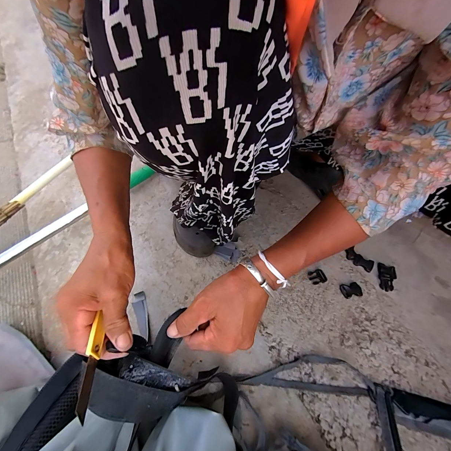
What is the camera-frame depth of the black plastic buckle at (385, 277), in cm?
45.2
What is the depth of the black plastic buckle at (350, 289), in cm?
42.8
